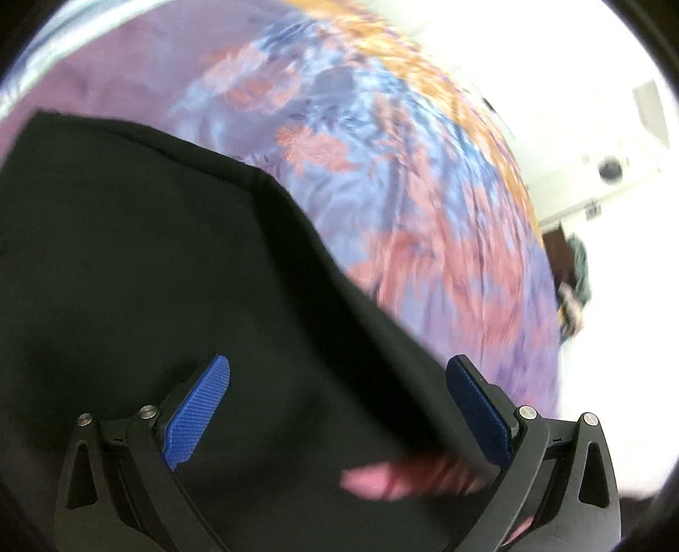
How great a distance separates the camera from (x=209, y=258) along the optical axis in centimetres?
13.7

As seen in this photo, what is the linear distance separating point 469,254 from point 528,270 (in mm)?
307

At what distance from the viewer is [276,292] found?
157 mm

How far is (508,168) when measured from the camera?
752 millimetres

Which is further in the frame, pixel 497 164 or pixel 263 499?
pixel 497 164

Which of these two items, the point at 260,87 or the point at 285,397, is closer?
the point at 285,397

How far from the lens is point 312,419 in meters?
0.150

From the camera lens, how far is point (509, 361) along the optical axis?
1.096ft

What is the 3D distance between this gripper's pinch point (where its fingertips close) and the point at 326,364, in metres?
0.039

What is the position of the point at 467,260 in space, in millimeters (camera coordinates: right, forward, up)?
(175, 318, 27)

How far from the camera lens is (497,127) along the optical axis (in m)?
1.062

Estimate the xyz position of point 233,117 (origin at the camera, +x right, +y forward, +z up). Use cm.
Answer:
(-8.6, 17.7, 13.7)

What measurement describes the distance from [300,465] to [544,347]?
24.42 inches

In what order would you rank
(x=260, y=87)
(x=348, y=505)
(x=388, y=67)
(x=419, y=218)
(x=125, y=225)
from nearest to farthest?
(x=125, y=225) < (x=348, y=505) < (x=260, y=87) < (x=419, y=218) < (x=388, y=67)

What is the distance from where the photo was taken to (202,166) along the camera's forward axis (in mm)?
146

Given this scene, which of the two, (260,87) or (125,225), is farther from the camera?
(260,87)

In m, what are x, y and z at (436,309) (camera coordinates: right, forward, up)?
(0.104, 0.255, -0.030)

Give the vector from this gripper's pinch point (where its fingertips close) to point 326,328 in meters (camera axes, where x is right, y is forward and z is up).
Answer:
(-0.006, 0.034, 0.004)

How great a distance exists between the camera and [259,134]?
7.41 inches

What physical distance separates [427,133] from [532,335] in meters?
0.442

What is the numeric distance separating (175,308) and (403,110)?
0.425 m

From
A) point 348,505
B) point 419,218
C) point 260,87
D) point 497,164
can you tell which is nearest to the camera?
point 348,505

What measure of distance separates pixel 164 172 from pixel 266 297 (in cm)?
10.7

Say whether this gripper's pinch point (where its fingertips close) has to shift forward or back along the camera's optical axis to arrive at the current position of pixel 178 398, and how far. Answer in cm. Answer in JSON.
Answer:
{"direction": "back", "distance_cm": 6.0}

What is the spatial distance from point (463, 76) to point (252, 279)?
2114mm

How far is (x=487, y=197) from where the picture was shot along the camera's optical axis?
1.468ft

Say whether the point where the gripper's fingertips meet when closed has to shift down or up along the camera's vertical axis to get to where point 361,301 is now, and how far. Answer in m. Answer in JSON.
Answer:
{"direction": "up", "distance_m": 0.022}
